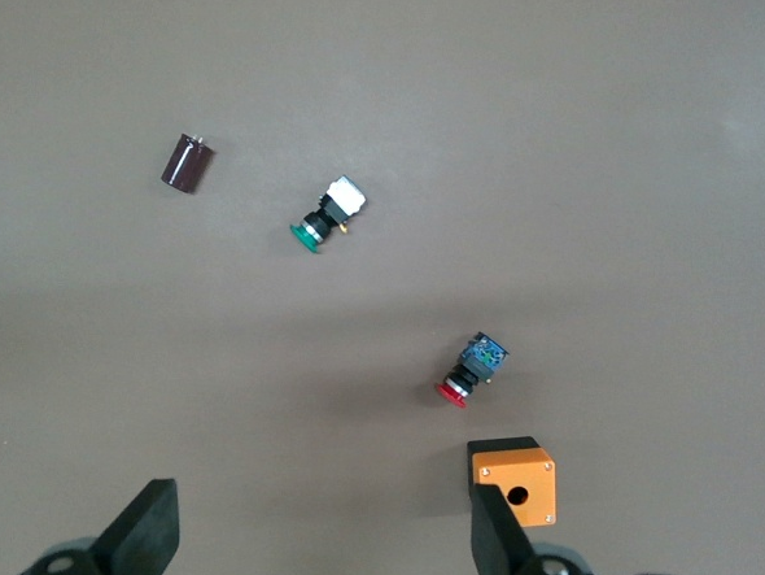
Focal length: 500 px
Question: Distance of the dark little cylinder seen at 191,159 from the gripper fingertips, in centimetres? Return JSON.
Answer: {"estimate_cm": 42.1}

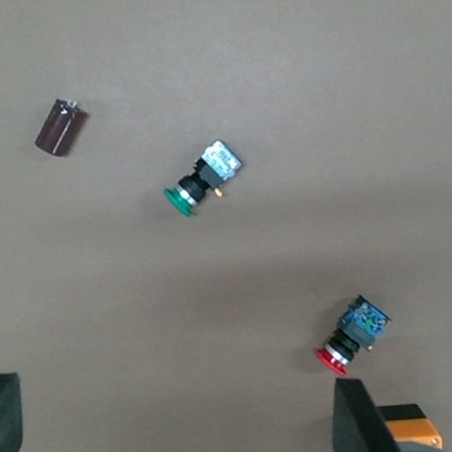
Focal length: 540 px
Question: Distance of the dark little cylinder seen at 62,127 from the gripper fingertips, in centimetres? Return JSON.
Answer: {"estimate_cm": 40.6}

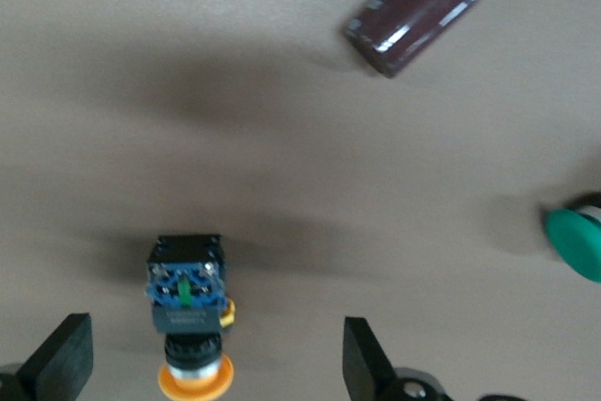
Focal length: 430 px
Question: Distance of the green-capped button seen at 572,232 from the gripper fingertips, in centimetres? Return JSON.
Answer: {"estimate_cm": 17.1}

